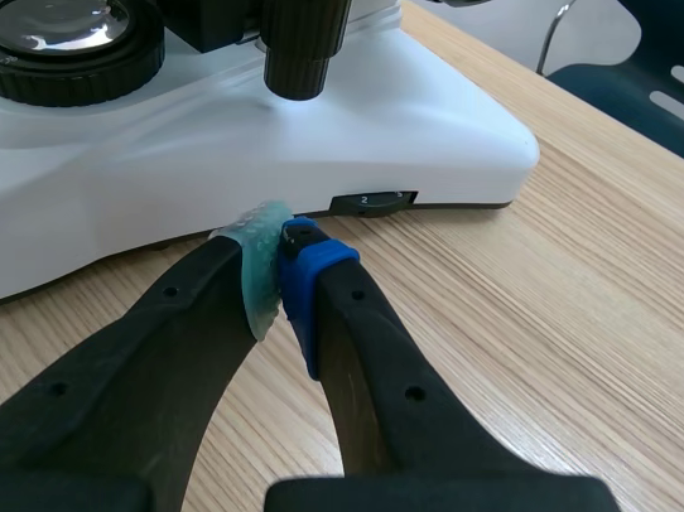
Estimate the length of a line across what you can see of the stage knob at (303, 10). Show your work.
Real span: about 2.5 cm
Edge pixels: (263, 6), (347, 16)
Apparent span = sqrt((347 - 263)^2 + (16 - 6)^2) = 85 px
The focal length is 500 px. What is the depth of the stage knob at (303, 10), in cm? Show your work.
Distance = focal length * real span / apparent span = 500 * 2.5 / 85 = 14.7 cm
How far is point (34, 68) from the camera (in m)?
0.15
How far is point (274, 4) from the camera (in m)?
0.14
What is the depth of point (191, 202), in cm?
19.2
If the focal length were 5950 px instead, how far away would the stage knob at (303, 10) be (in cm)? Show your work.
Distance = focal length * real span / apparent span = 5950 * 2.5 / 85 = 175.0 cm
